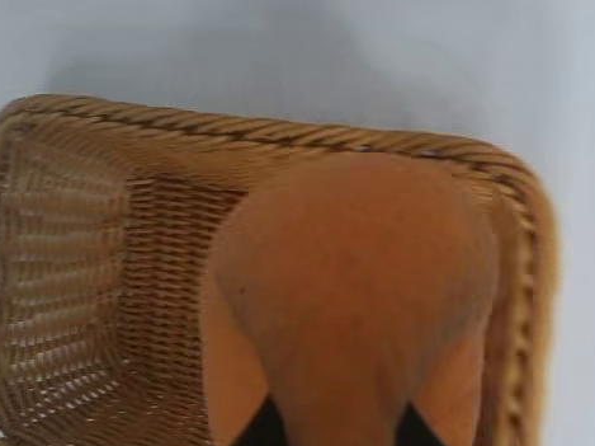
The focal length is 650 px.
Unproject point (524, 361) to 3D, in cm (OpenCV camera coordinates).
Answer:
(8.0, 4.9, 22.5)

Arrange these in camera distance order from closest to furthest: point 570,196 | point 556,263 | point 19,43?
point 556,263 → point 570,196 → point 19,43

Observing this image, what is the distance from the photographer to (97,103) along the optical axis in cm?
31.5

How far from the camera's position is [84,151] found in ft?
1.200

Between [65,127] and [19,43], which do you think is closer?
[65,127]

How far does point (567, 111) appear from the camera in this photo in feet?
1.019

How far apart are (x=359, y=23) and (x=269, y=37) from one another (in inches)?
2.09

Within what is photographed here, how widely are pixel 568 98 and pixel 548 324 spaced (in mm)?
135

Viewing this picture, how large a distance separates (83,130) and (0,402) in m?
0.152

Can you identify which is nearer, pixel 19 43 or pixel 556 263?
pixel 556 263

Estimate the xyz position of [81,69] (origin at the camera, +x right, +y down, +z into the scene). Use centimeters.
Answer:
(-13.5, -9.6, 42.3)

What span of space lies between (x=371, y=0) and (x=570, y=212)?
15.3 cm

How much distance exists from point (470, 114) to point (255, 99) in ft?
0.398

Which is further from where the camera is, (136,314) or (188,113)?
(136,314)

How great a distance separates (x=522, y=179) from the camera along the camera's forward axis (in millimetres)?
229

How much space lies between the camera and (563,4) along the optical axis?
31.4 centimetres

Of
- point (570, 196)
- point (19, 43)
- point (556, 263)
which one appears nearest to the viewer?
point (556, 263)

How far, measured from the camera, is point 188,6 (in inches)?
15.52

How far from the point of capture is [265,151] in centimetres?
27.8

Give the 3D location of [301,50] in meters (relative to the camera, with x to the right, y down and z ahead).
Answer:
(0.002, -0.096, 0.365)

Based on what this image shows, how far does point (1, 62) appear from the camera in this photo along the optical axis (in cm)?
44.9

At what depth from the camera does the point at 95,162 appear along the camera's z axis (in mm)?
374

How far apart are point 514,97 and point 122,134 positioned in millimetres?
190
